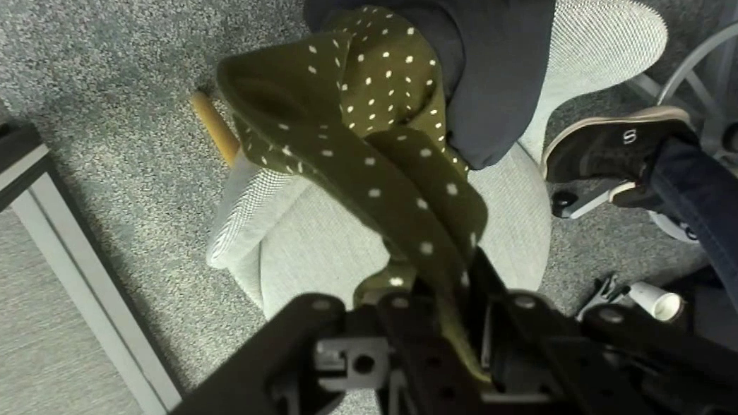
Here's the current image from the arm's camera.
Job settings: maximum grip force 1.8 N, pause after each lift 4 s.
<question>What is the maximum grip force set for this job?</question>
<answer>1.8 N</answer>
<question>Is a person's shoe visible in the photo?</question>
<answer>Yes, a dark shoe with a pale sole is visible on the right.</answer>
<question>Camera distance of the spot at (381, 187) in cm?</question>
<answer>about 15.0 cm</answer>
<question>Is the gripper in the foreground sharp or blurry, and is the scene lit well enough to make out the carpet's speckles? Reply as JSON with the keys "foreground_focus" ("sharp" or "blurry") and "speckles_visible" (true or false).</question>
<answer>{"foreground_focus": "blurry", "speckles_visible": true}</answer>
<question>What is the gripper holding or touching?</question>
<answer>It is holding an olive-green cloth with white polka dots.</answer>
